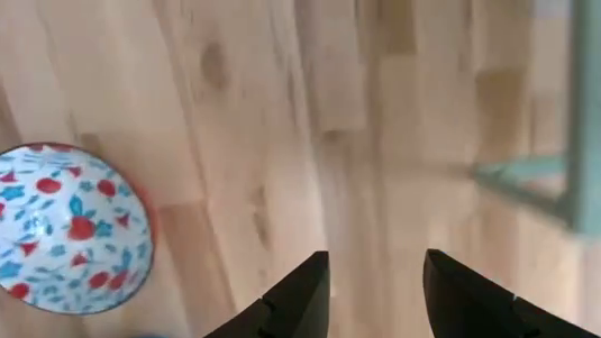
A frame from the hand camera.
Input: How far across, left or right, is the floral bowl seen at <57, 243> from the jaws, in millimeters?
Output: left by 235
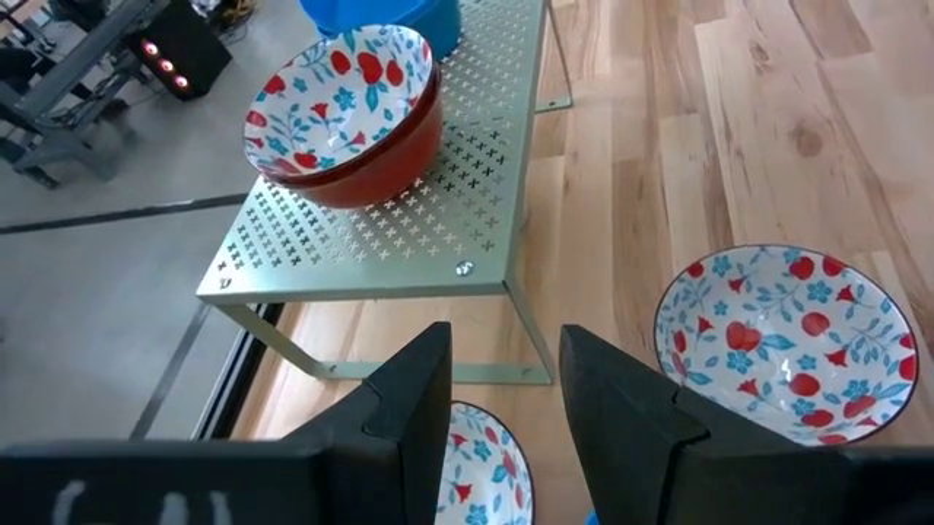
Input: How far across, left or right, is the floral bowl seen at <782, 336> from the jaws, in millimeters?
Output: right by 178
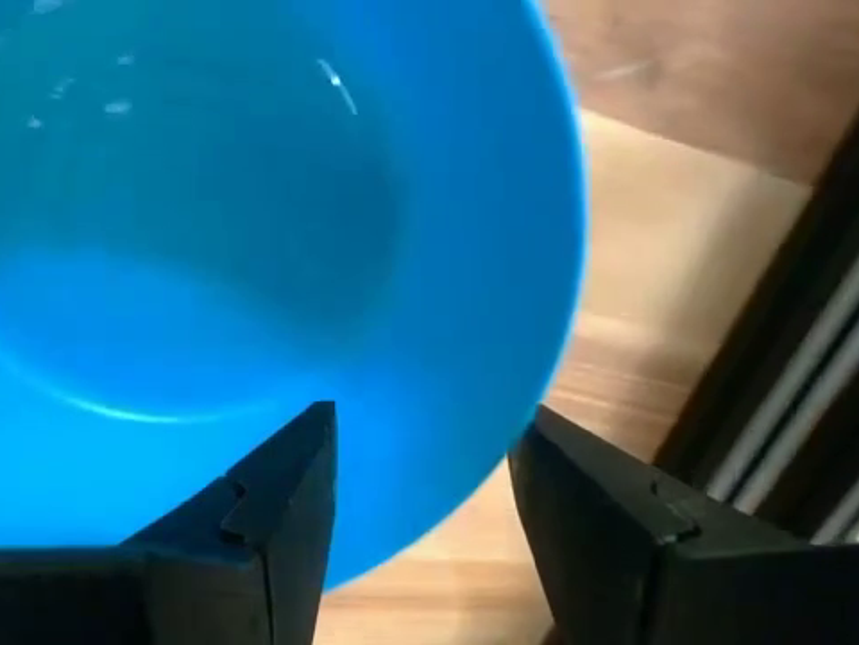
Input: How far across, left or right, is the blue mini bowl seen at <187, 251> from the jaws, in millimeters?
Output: left by 54
